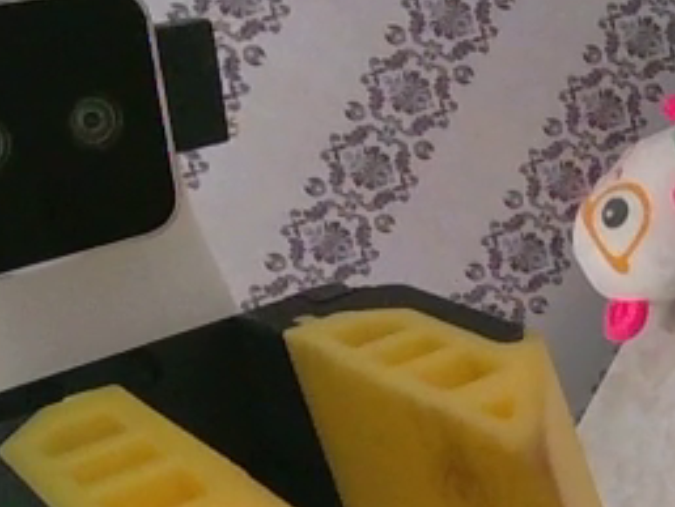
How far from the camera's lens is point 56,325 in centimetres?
18.0

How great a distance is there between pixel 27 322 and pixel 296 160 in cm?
55.0

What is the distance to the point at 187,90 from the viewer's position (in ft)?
0.601

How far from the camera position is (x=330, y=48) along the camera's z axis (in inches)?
28.15

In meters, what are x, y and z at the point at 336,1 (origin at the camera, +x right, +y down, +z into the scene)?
(0.000, -0.172, 0.711)

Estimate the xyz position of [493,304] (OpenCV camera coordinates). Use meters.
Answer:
(0.116, 0.038, 0.757)

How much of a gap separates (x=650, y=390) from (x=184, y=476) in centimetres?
56.6

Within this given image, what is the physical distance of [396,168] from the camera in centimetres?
73.4

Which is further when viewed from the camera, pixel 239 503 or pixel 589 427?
pixel 589 427

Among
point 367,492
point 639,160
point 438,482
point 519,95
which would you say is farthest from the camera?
point 519,95

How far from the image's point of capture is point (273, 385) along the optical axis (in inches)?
6.83

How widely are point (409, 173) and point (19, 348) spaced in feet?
1.874

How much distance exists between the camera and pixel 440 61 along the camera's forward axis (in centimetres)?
72.7

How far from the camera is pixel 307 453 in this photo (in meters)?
0.168

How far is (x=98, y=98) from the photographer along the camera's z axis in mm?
174

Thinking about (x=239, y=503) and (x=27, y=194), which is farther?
(x=27, y=194)

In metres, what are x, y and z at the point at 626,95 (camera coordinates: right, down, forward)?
(0.214, -0.117, 0.750)

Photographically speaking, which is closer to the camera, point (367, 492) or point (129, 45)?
point (367, 492)

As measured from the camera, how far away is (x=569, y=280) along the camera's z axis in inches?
30.00

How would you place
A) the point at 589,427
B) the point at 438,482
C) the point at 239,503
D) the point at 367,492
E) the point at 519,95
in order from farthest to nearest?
the point at 519,95, the point at 589,427, the point at 367,492, the point at 438,482, the point at 239,503

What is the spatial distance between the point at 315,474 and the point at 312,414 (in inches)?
0.47

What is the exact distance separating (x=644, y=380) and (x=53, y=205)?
54.3 centimetres

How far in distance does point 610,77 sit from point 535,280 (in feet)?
0.524
